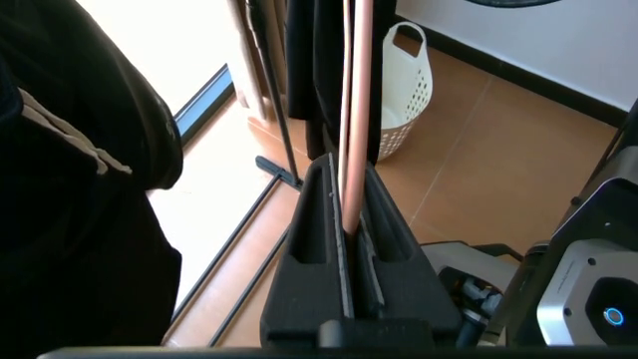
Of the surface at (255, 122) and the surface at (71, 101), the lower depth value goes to the surface at (71, 101).
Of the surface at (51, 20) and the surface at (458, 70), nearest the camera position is the surface at (51, 20).
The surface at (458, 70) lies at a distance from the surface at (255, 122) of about 1.01 m.
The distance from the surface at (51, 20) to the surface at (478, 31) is 1.55 m.
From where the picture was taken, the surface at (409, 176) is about 1.36 m away.
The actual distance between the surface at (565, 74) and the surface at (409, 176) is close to 0.80 m.
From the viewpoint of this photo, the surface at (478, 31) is 1.42 m away.
